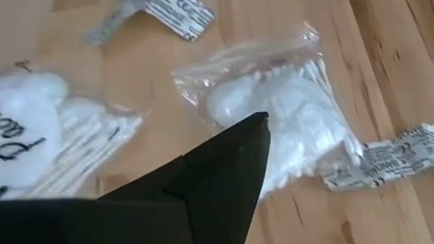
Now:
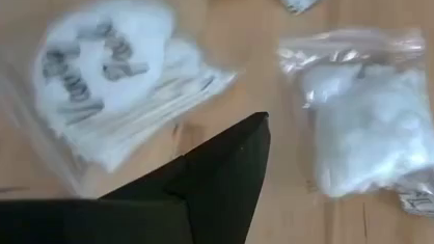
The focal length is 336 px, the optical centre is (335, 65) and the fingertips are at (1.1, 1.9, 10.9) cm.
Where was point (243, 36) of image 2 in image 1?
[143, 78]
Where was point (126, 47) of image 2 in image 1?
[14, 123]
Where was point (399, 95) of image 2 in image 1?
[296, 88]
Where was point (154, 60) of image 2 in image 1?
[49, 128]
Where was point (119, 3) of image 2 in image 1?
[1, 84]
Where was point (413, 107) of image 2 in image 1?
[311, 96]
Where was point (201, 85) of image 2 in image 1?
[109, 136]
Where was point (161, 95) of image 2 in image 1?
[69, 157]
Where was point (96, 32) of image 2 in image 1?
out of view
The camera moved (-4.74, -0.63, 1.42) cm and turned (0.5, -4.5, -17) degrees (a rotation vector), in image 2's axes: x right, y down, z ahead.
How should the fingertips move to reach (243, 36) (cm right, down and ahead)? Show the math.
In image 1: (143, 78)
Lens distortion: small
With the camera's turn undone = (143, 78) rotated by (-0.5, 4.5, 17) degrees = (180, 30)
Disparity in x = 180 − 243 = -63 px
Pixels from centre = 180 − 335 = -155 px
Depth = (focal length × move right − pixels from centre × move ahead) / disparity = (336 × (-4.74) − (-155) × 1.42) / (-63) = (-1592.64 − (-220.1)) / (-63) = -1372.54 / (-63) = 21.8 cm
Right of the camera = (x − centre x) × depth / focal length = (243 − 335) × 21.8 / 336 = -6.0 cm
Down from the camera = (y − centre y) × depth / focal length = (36 − 65) × 21.8 / 336 = -1.9 cm
From the fingertips = (right, down, depth) − fingertips = (-6.0, -1.9, 21.8) − (1.1, 1.9, 10.9) = (-7.1, -3.8, 10.9) cm
Between the fingers? no
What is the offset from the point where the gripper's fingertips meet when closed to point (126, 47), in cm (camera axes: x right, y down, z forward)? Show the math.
In image 1: (14, 123)
Lens distortion: small
With the camera's turn undone = (14, 123) rotated by (-0.5, 4.5, 17) degrees = (58, 36)
Disparity in x = 58 − 126 = -68 px
Pixels from centre = 58 − 335 = -277 px
Depth = (focal length × move right − pixels from centre × move ahead) / disparity = (336 × (-4.74) − (-277) × 1.42) / (-68) = (-1592.64 − (-393.34)) / (-68) = -1199.3 / (-68) = 17.6 cm
Right of the camera ≈ -11.1 cm
Down from the camera ≈ -1.0 cm
From the fingertips = (right, down, depth) − fingertips = (-11.1, -1.0, 17.6) − (1.1, 1.9, 10.9) = (-12.2, -2.9, 6.7) cm
Between the fingers? no
